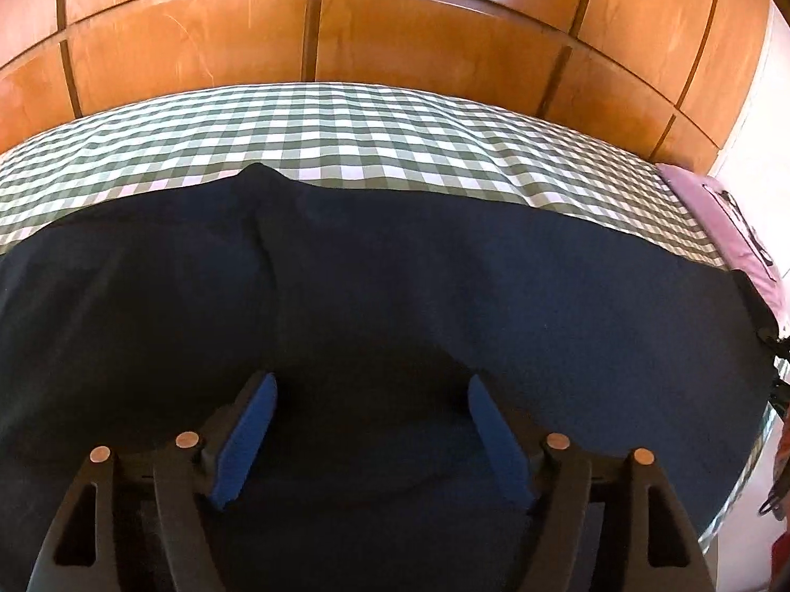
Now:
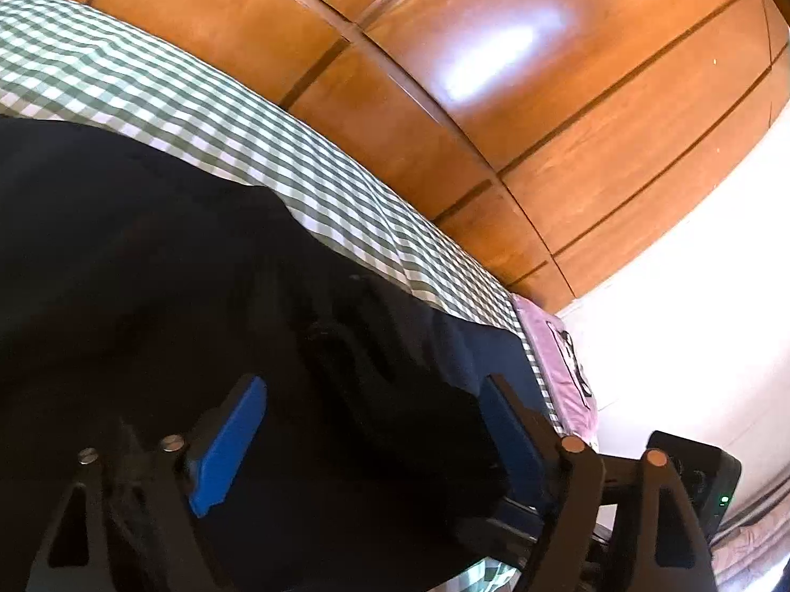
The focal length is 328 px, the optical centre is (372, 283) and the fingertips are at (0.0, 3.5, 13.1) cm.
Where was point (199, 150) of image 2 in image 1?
[201, 166]
